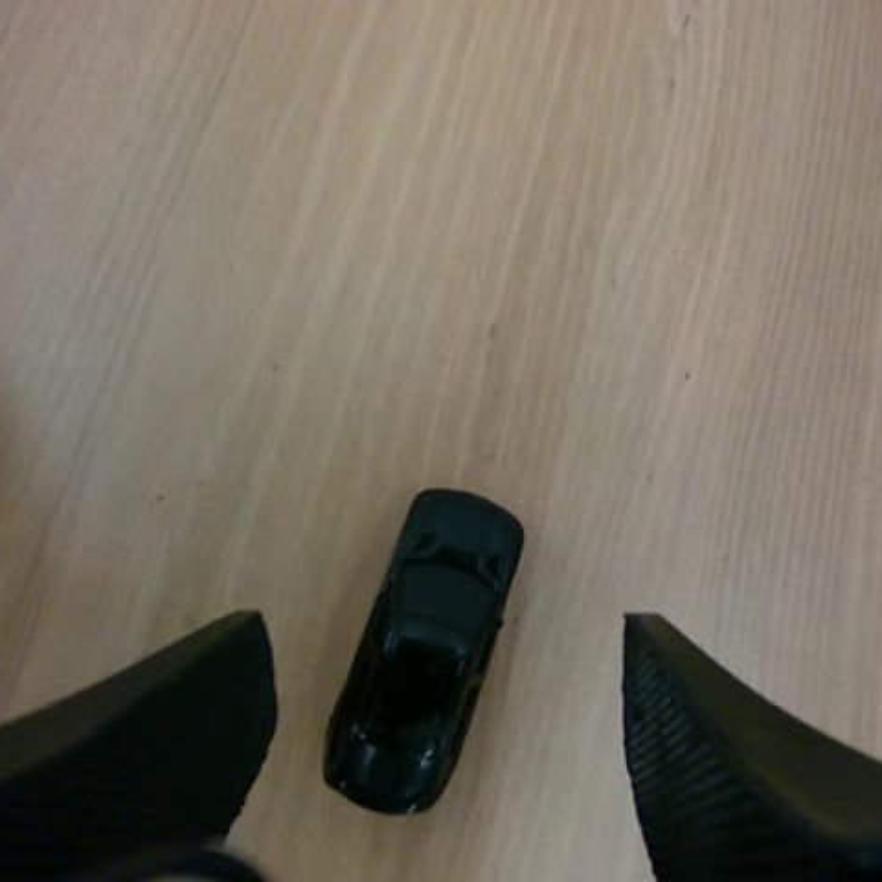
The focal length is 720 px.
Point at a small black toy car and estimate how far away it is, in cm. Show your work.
Location: (429, 651)
Edge pixels: (368, 809), (479, 498)
Span in pixels = √((479 - 368)² + (809 - 498)²) = 330 px
Physical span ≈ 6.8 cm
Distance from the camera = focal length × physical span / span in pixels = 720 × 6.8 / 330 = 14.8 cm
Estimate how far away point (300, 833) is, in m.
0.155
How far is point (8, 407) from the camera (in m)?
0.160
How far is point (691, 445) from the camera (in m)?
0.188
